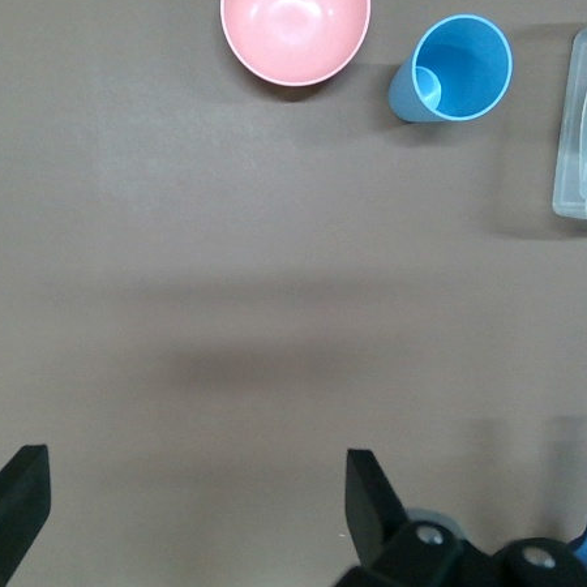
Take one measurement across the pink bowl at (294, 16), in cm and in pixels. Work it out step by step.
Real size ≈ 13.3 cm
Edge pixels: (222, 23), (368, 23)
Apparent size = 368 - 222 = 146 px
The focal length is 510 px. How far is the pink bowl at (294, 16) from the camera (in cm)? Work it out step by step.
Distance from the camera = focal length · real size / apparent size = 510 · 13.3 / 146 = 46.5 cm
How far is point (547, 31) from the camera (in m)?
0.51
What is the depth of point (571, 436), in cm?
57.7
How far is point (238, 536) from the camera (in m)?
0.59
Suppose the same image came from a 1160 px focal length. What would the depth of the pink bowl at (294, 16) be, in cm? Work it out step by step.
Distance from the camera = focal length · real size / apparent size = 1160 · 13.3 / 146 = 105.7 cm
